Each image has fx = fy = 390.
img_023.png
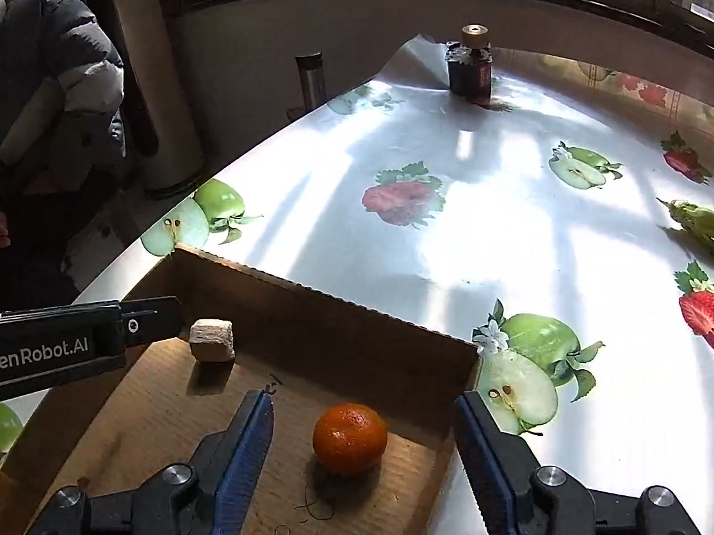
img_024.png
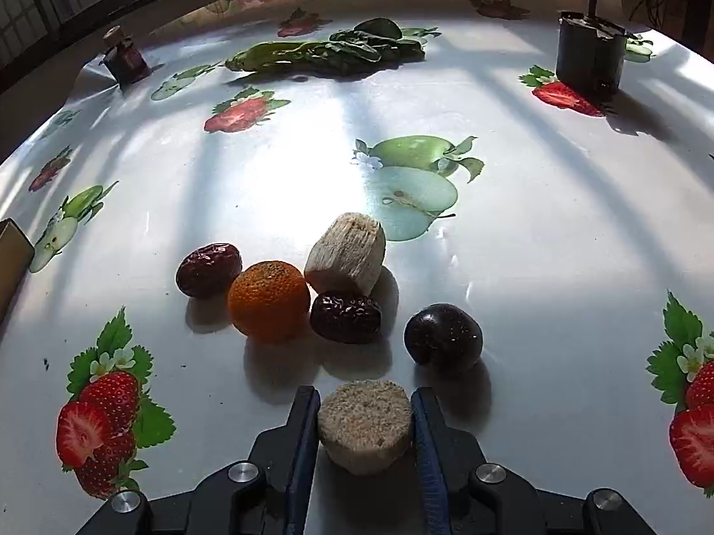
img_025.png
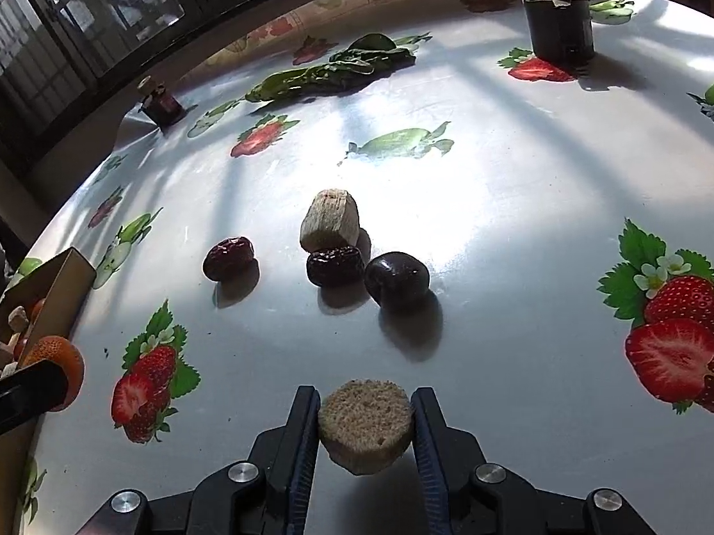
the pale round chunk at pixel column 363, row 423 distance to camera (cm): 10.4
